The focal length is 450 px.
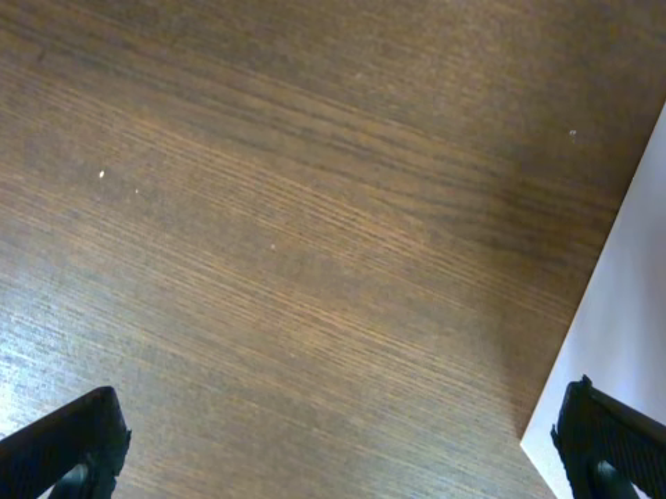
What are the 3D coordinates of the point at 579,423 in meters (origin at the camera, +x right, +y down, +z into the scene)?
(0.048, 0.034, 0.086)

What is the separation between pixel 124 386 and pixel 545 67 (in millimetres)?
241

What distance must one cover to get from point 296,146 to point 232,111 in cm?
3.2

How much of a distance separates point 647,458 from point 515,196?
0.145 m

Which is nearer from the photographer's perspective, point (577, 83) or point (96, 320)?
point (577, 83)

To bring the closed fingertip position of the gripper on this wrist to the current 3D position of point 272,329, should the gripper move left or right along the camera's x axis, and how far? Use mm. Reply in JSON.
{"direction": "left", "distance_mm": 29}

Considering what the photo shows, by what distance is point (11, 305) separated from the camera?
0.706 ft

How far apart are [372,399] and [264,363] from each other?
0.053m

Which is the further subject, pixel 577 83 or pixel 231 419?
pixel 231 419

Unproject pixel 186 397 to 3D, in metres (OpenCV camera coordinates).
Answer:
(-0.069, 0.070, 0.214)

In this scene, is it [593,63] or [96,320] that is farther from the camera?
[96,320]

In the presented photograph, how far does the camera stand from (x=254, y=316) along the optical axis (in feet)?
0.685

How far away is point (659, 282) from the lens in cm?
15.2

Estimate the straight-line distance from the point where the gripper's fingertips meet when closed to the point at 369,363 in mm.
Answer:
115

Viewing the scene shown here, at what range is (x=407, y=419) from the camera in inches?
8.20

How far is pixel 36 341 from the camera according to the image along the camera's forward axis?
21.6 cm

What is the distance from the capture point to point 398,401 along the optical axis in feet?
0.682

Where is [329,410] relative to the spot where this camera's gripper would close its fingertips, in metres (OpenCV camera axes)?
(-0.003, 0.042, 0.115)

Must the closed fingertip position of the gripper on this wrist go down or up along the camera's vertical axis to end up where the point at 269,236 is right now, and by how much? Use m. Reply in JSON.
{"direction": "up", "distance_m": 0.040}

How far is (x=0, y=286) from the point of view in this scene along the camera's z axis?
215mm

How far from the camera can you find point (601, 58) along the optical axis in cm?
19.1

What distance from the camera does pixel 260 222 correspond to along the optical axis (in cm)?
20.5

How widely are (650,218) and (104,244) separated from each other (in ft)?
0.762

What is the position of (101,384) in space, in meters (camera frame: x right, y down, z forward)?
(-0.110, 0.064, 0.216)

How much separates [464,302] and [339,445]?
89 mm
